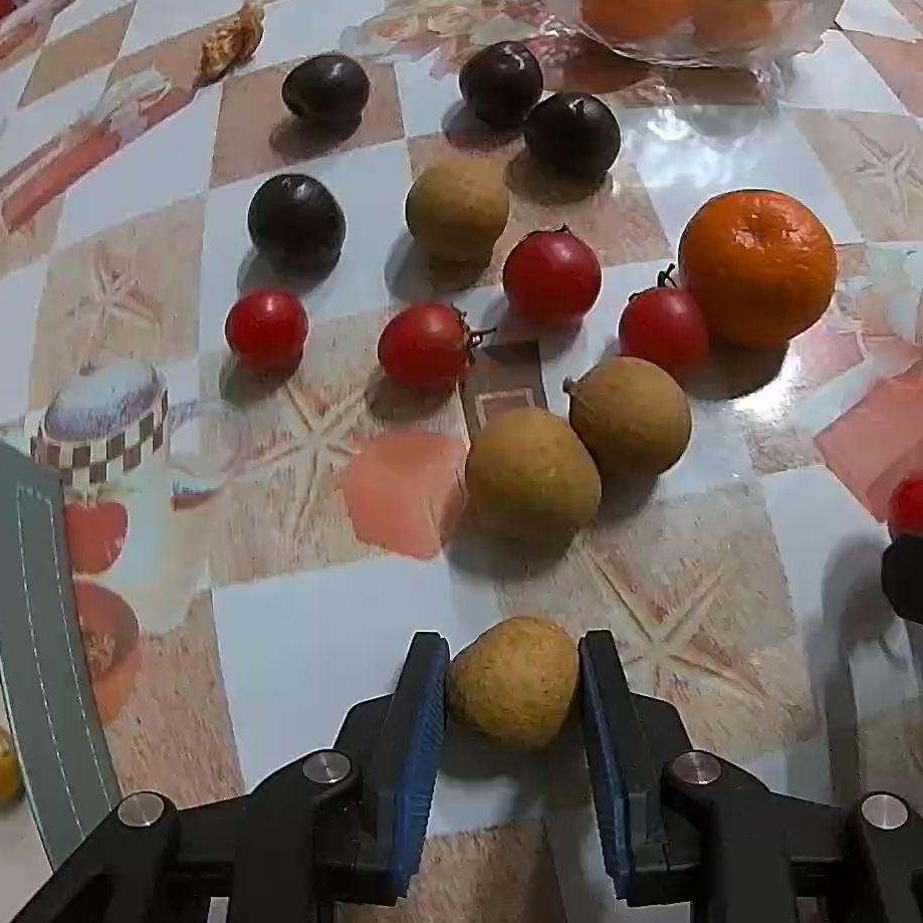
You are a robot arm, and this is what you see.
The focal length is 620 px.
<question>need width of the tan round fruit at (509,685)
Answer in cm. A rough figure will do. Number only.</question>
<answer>2</answer>
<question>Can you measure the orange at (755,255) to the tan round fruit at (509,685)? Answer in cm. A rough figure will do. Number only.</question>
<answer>10</answer>
